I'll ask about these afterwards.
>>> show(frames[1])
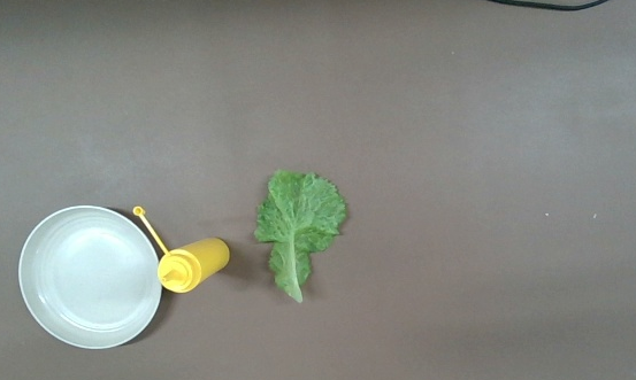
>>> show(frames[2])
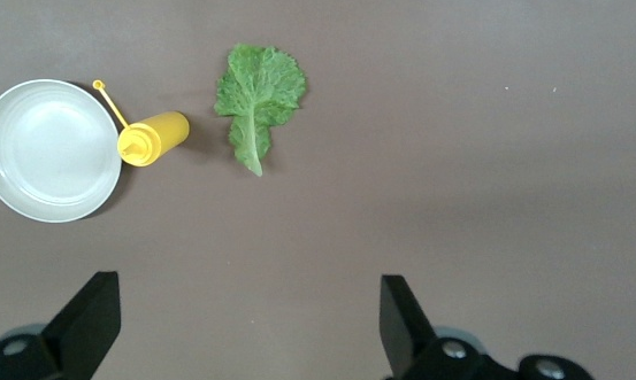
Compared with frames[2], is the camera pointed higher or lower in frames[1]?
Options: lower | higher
higher
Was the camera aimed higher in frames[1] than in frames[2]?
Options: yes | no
yes
